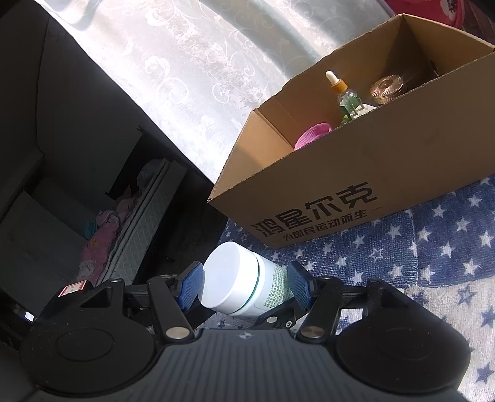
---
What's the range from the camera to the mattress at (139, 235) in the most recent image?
about 174.5 cm
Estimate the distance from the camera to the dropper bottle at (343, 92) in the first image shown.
about 25.8 cm
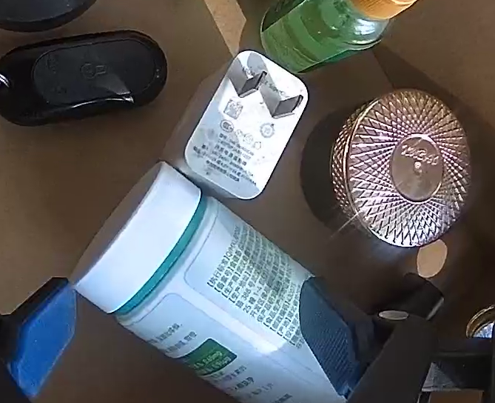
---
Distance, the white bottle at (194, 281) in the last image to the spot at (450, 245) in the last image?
about 15.8 cm
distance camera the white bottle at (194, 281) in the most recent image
about 12.9 cm
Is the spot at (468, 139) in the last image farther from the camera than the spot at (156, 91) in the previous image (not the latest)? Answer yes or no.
no
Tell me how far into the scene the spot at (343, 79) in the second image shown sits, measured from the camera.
about 22.6 cm
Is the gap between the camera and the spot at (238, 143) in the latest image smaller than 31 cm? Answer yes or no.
yes
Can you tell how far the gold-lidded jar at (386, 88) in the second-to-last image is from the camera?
about 22.1 cm
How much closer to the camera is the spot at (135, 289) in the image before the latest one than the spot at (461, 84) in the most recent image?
10.9 cm
